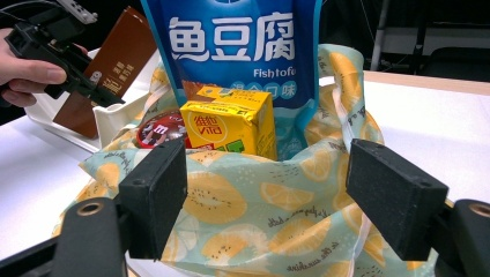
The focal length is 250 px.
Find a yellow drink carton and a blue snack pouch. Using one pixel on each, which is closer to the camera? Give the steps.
Yellow drink carton: at (231, 121), depth ≈ 18.0 cm
Blue snack pouch: at (243, 52), depth ≈ 21.0 cm
Compare the depths: 18.0 < 21.0
Answer: yellow drink carton
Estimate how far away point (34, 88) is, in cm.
29.8
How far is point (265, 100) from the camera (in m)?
0.189
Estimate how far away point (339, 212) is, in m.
0.155
